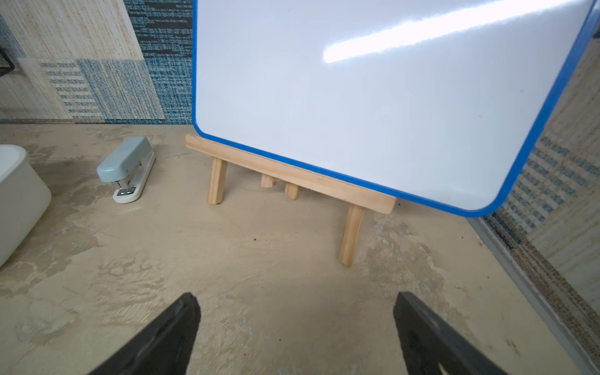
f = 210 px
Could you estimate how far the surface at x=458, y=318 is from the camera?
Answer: 19.4 cm.
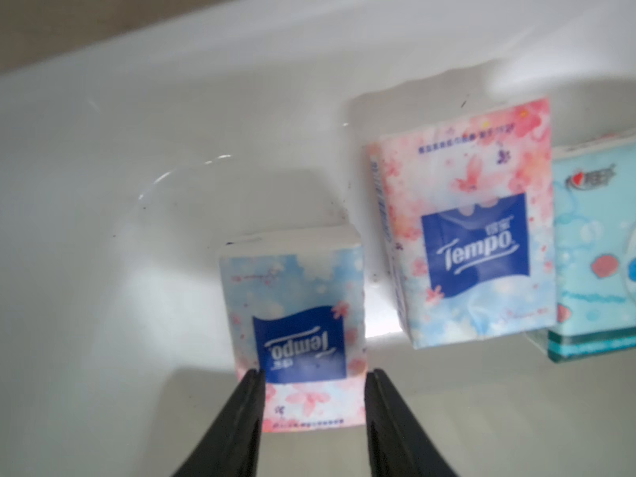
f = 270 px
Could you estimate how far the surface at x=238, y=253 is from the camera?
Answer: 9.3 cm.
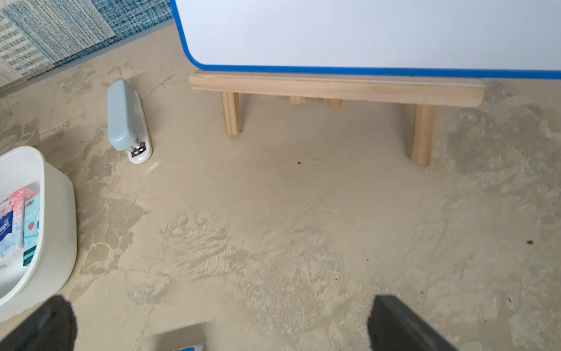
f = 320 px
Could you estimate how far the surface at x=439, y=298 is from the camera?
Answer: 27.5 cm.
